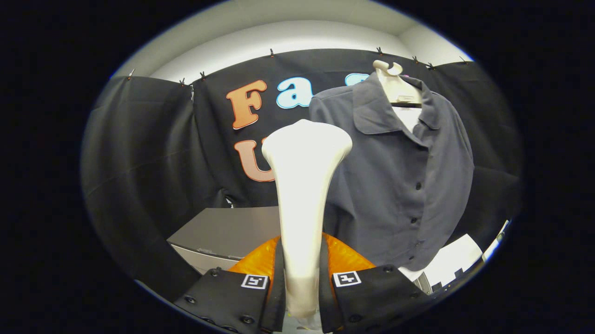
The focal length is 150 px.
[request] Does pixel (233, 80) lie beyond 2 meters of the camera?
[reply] No.
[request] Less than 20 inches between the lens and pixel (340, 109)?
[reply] Yes.
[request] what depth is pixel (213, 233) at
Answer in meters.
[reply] It's roughly 0.42 meters from the lens.
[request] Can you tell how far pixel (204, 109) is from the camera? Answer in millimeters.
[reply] It's about 942 millimeters away.
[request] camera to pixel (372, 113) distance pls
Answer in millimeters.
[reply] Its depth is about 254 millimeters.
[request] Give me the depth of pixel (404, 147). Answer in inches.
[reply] I'd estimate 10 inches.
